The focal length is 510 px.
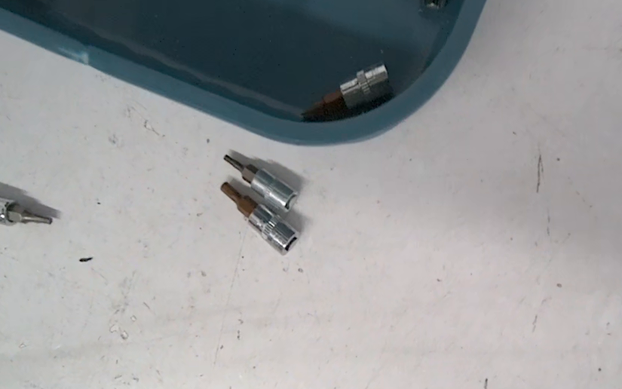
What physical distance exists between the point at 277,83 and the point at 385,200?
6.4 centimetres

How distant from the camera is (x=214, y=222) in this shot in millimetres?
229

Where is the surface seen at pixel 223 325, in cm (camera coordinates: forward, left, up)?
(22.4, 3.6, -5.4)

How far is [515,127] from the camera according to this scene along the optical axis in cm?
20.5

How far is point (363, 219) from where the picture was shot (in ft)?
0.707

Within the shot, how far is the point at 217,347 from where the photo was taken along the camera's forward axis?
0.733 feet

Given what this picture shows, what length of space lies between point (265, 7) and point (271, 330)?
127 millimetres

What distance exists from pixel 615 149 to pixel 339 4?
0.418ft

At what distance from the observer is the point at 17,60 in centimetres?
25.3

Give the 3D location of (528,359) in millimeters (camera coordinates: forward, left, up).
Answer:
(195, -92, -64)

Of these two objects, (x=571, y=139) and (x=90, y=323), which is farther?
(x=90, y=323)

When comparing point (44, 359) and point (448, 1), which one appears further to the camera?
point (44, 359)

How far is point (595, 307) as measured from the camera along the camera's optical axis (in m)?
0.191

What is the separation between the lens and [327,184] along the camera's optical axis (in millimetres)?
220

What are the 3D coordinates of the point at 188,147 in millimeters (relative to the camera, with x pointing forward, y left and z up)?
(234, 50, 17)

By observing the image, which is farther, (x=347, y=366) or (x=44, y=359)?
(x=44, y=359)

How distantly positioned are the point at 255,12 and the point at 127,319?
0.134 metres

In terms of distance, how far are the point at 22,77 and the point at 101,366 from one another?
122 millimetres

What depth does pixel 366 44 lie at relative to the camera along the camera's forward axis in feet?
0.722

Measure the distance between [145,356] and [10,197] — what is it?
8.8cm

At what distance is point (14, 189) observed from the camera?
24.9 cm
